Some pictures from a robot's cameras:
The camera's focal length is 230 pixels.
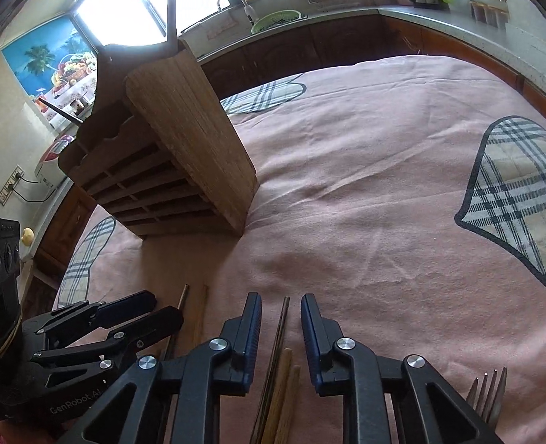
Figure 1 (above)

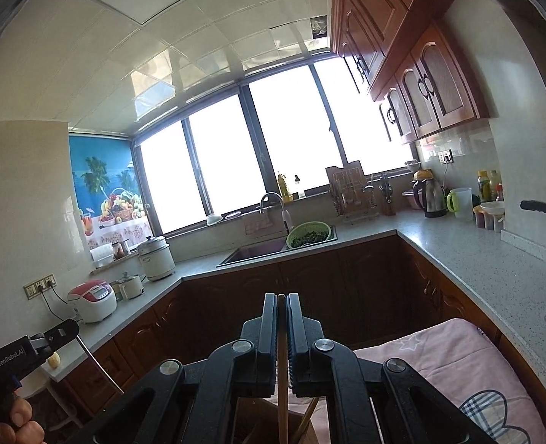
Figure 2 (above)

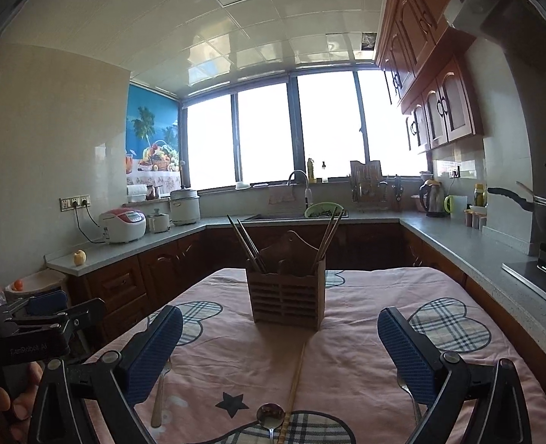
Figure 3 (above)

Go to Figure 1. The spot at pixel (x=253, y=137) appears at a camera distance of 242 millimetres.
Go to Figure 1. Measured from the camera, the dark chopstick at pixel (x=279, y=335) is 112 millimetres away.
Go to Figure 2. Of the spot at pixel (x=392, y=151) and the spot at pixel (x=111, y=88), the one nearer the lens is the spot at pixel (x=111, y=88).
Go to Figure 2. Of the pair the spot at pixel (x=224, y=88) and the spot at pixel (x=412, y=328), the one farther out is the spot at pixel (x=224, y=88).
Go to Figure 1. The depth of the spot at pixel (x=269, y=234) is 155 millimetres.
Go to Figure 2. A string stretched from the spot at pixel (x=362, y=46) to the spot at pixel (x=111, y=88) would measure 1612 millimetres.
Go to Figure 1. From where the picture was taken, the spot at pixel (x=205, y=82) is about 131 millimetres away.
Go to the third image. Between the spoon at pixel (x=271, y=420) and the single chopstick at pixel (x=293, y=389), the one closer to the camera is the spoon.
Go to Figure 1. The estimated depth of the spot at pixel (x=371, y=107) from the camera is 200 millimetres.
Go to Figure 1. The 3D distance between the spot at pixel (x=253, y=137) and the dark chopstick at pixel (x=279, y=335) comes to 201 millimetres.
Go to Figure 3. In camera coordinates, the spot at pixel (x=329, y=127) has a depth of 1960 millimetres.
